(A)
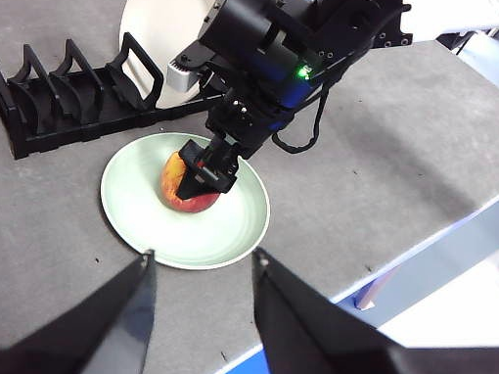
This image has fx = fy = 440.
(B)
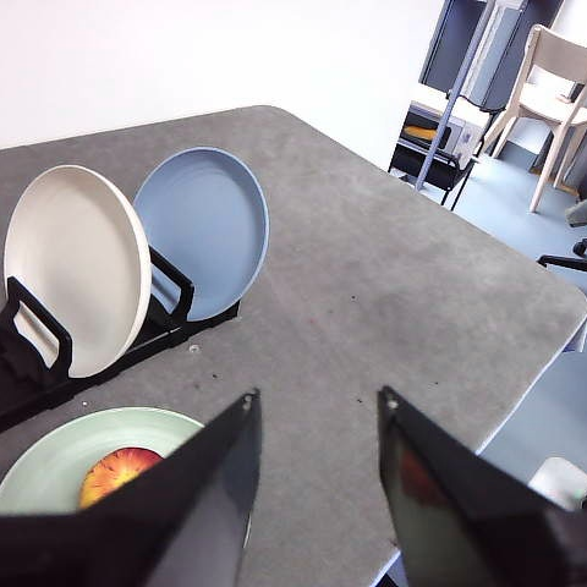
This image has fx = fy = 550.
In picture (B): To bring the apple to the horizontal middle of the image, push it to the right.
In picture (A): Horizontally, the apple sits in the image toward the left.
